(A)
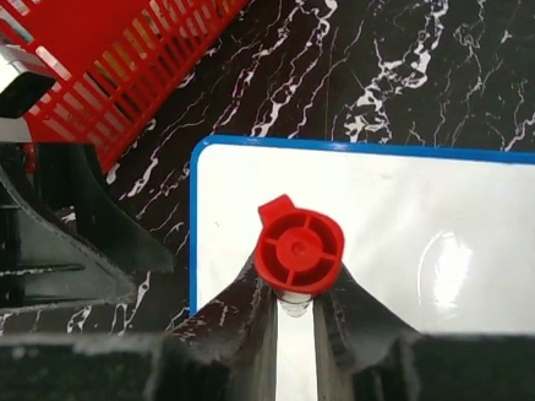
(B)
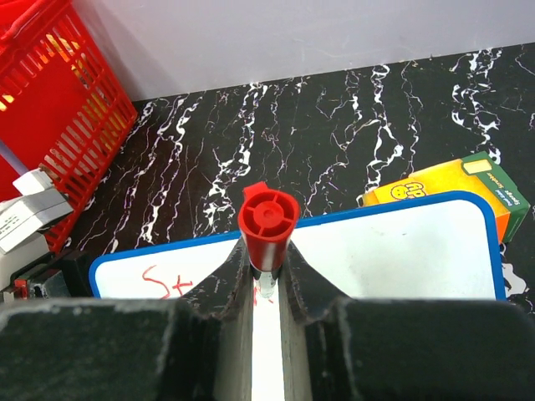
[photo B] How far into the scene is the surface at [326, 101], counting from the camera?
Around 20.5 in.
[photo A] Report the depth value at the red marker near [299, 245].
Around 3.7 in.
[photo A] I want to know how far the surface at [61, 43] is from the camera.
Around 17.9 in.
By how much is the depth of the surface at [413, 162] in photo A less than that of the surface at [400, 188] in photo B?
3.1 in.
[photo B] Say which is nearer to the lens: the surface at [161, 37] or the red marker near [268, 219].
The red marker near [268, 219].
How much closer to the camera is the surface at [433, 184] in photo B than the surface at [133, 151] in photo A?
10.1 in.
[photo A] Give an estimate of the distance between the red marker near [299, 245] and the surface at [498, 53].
Around 17.6 in.
